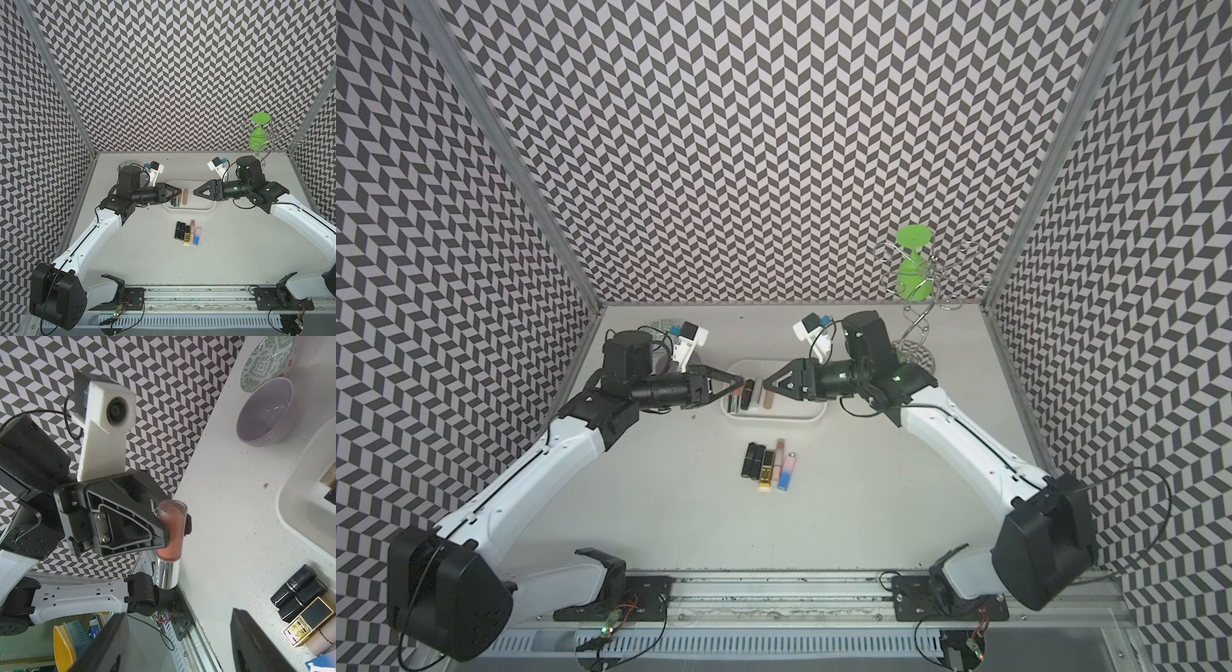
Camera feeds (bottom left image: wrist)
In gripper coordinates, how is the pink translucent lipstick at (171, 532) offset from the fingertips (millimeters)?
left by 0, up by 9 and forward by 59

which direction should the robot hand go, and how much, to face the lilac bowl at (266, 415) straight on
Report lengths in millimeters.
right by 205 and up by 76

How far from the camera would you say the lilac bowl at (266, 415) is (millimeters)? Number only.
396

